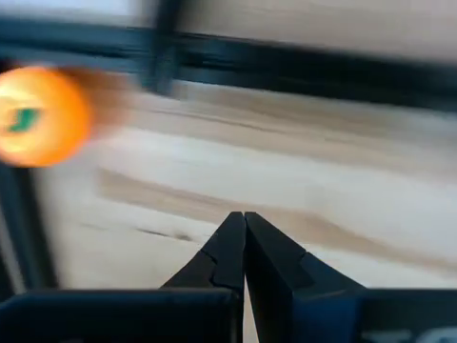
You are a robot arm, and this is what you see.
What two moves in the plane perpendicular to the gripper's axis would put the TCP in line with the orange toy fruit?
left 9.8 centimetres / up 3.6 centimetres
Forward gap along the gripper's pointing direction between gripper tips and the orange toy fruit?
4.7 centimetres
